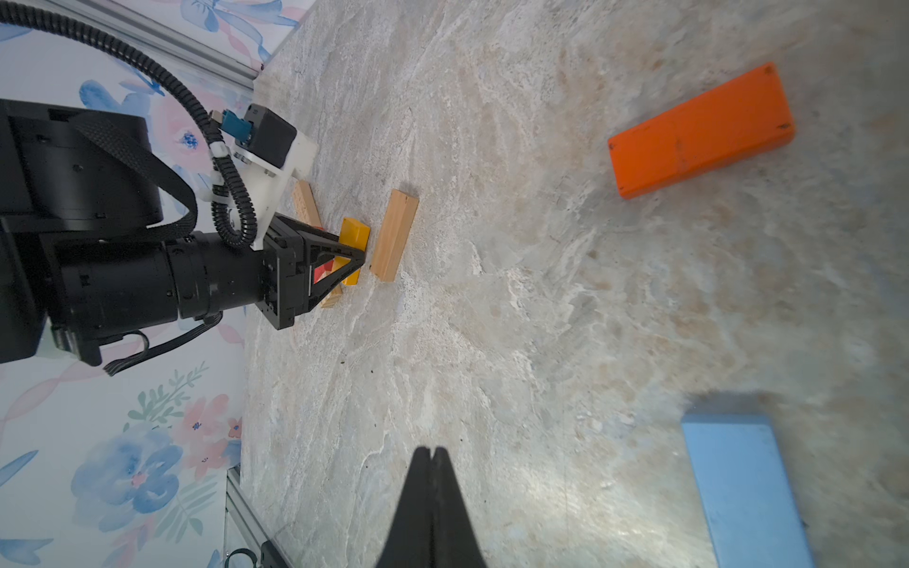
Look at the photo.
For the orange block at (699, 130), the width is 3.2 cm.
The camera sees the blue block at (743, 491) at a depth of 13.0 cm.
